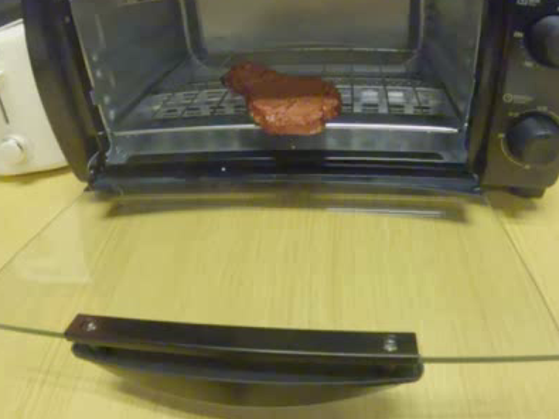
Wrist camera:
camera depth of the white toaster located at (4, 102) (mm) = 333
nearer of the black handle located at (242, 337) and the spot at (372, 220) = black handle located at (242, 337)
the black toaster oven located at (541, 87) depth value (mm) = 230
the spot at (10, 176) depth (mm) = 414
